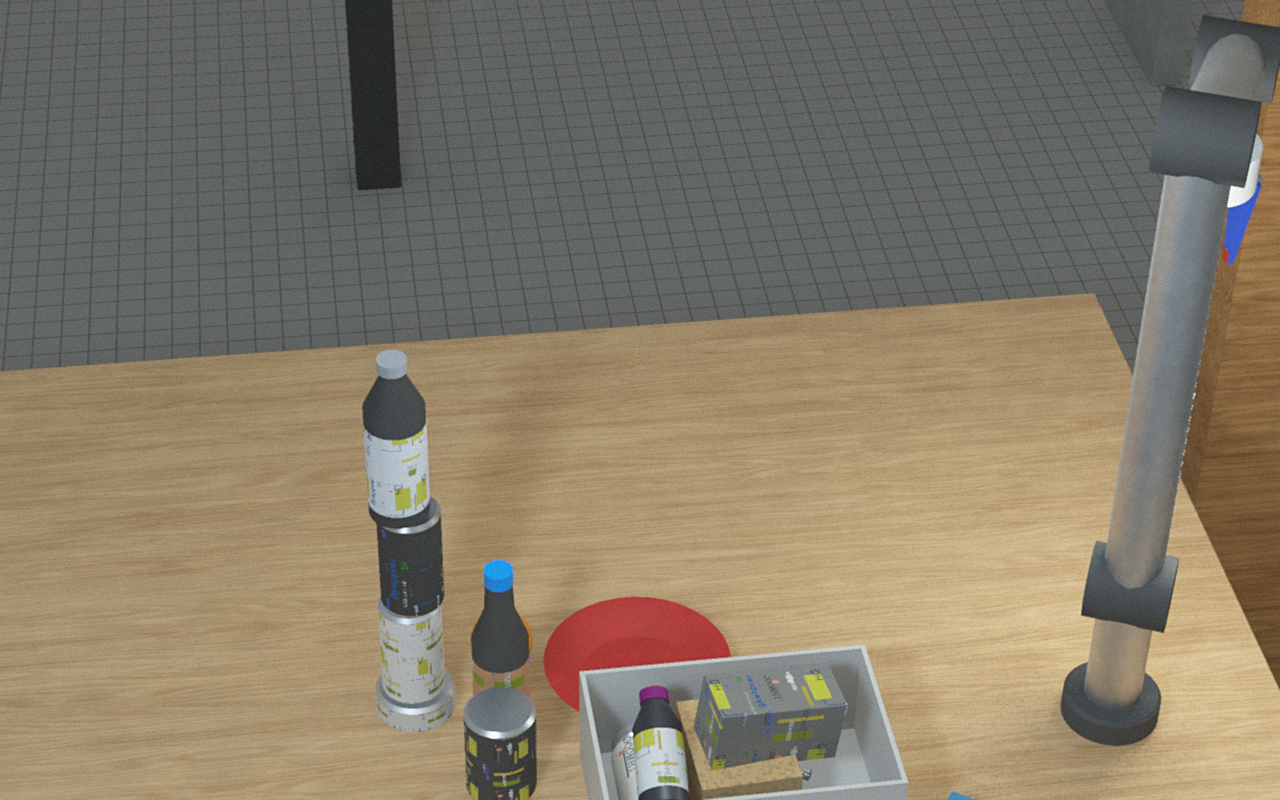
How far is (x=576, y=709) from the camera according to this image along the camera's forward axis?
2857 mm

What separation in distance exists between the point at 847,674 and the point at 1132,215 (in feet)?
7.966

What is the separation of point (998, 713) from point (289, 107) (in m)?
2.804

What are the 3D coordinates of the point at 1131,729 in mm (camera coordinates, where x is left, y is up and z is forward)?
(-520, -349, 2841)

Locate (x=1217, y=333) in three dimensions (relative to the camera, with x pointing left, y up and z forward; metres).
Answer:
(-0.779, 0.090, 3.623)

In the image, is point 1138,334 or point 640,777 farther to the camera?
point 1138,334

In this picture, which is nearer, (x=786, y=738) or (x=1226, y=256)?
(x=786, y=738)

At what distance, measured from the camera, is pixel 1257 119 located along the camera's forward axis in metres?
2.403

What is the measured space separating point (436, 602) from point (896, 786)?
1.670ft

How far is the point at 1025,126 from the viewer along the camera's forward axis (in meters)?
5.295

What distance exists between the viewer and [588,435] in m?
3.264

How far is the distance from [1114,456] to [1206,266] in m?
0.774

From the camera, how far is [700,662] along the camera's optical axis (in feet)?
9.113

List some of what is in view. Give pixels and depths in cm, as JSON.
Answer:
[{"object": "bottle", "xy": [659, 748], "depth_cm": 265.9}, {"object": "box", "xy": [769, 715], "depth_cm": 266.3}]

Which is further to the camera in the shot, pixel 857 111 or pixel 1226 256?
pixel 857 111

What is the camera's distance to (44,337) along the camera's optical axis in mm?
4703

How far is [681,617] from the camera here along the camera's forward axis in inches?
117.38

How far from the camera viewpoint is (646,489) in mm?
3184
